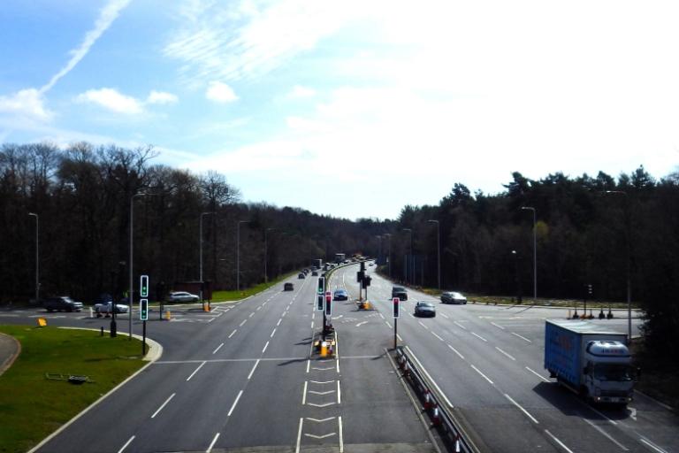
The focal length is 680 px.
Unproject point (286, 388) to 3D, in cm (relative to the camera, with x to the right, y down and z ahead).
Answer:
(-244, 752, 3150)

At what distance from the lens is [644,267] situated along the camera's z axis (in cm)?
4097

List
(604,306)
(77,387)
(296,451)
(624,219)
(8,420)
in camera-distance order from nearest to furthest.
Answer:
(296,451), (8,420), (77,387), (624,219), (604,306)

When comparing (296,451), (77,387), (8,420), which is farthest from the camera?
(77,387)

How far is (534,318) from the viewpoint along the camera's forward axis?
198 feet

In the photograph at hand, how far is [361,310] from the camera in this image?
228 feet

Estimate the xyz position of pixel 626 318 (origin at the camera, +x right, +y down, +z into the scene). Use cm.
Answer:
(2509, 808, 5944)

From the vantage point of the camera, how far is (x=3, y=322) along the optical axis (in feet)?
203

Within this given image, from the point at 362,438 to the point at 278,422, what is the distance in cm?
394

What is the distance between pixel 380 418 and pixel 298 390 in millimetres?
6510

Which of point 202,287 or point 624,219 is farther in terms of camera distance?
point 202,287

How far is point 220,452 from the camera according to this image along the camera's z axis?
2130 centimetres

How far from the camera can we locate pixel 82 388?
3138cm

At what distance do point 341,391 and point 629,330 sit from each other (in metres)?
24.9

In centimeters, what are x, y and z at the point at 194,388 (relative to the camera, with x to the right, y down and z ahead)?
(-681, 764, 3200)

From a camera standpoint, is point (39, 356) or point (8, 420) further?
point (39, 356)

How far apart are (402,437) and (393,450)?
5.73ft

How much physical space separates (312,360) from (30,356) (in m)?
17.1

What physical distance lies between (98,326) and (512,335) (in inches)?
1349

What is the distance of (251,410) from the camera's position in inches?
1077

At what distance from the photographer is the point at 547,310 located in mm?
68812

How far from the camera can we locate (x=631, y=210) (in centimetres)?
5325
